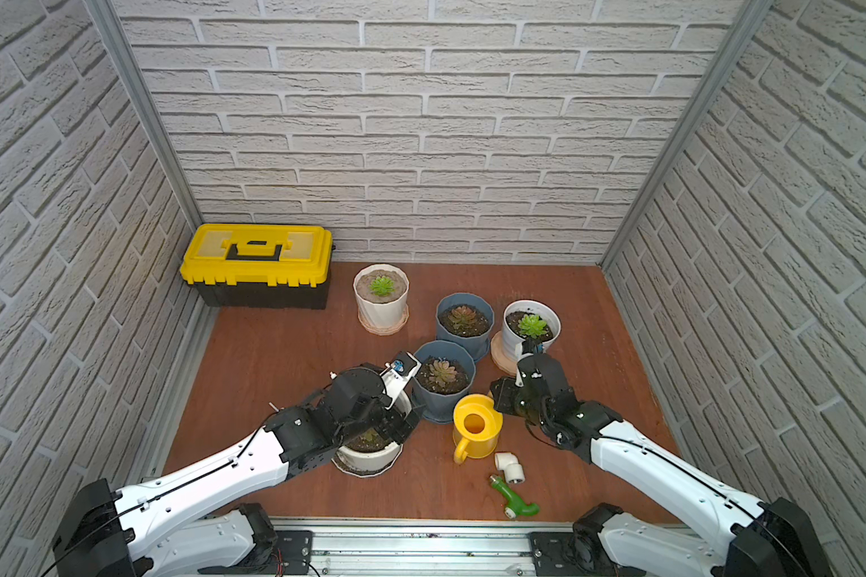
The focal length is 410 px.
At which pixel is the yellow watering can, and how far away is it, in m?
(475, 431), 0.788 m
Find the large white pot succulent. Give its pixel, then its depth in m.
(366, 454), 0.734 m
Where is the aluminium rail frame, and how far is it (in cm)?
(463, 567), 75.7 cm
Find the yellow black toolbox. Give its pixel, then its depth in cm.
(288, 267), 102.4 cm
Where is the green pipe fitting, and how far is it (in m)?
(516, 505), 0.801 m
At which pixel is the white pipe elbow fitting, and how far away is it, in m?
(513, 470), 0.826 m
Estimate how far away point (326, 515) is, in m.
0.799
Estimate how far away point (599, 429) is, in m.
0.576
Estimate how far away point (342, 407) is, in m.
0.561
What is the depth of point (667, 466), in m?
0.506
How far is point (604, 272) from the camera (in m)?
1.256
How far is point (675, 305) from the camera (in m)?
0.967
